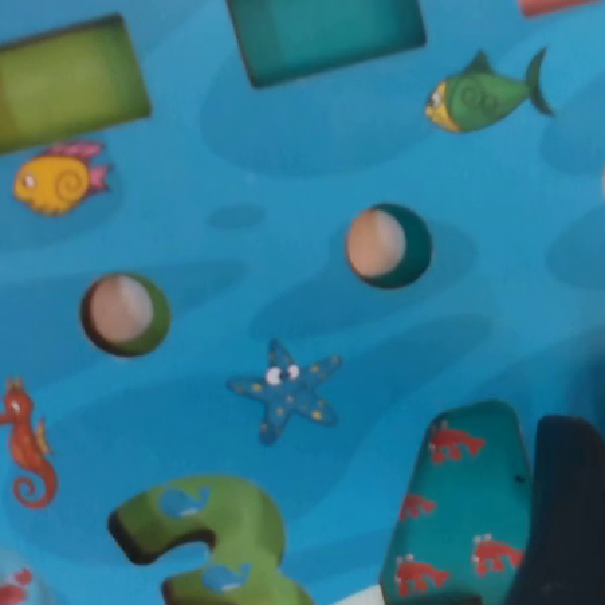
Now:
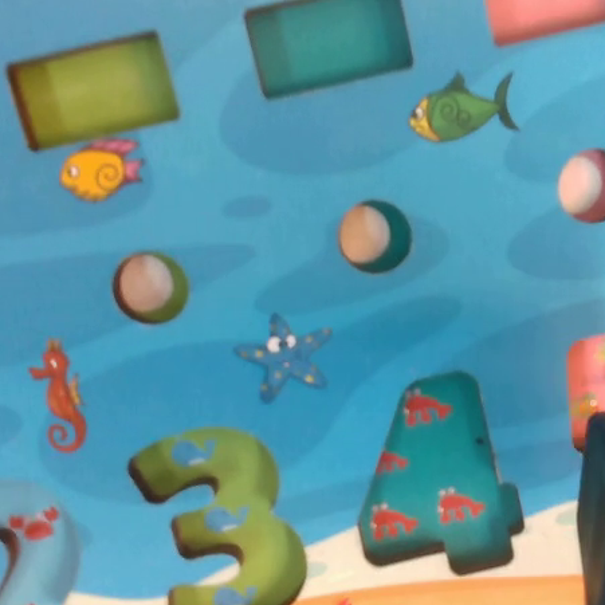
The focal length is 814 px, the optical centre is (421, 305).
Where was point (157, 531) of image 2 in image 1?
[145, 595]
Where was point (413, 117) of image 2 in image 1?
[429, 104]
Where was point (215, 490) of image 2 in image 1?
[211, 546]
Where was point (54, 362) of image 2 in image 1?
[16, 405]
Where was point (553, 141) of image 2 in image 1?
[598, 126]
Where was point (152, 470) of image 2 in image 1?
[137, 523]
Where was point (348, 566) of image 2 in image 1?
out of view
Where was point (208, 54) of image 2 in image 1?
[183, 35]
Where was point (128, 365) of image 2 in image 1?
[104, 406]
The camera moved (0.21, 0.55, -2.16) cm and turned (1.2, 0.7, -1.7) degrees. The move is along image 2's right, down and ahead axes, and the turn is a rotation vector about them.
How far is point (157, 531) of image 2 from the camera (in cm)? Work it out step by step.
Match in image 1: (145, 595)
Lens distortion: small
Without the rotation = (145, 595) rotated by (-1.2, -0.7, 1.7) degrees = (123, 607)
Shift in y = 607 - 531 = 76 px
Pixels from centre = 607 - 305 = 302 px
Depth = (focal length × move down - pixels from centre × move ahead) / shift = (814 × 0.55 - 302 × (-2.16)) / 76 = (447.7 - (-652.32)) / 76 = 1100.02 / 76 = 14.5 cm
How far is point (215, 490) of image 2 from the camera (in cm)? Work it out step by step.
Match in image 1: (211, 546)
Lens distortion: small
Without the rotation = (211, 546) rotated by (-1.2, -0.7, 1.7) degrees = (192, 559)
Shift in y = 559 - 490 = 69 px
Pixels from centre = 559 - 305 = 254 px
Depth = (focal length × move down - pixels from centre × move ahead) / shift = (814 × 0.55 - 254 × (-2.16)) / 69 = (447.7 - (-548.64)) / 69 = 996.34 / 69 = 14.4 cm
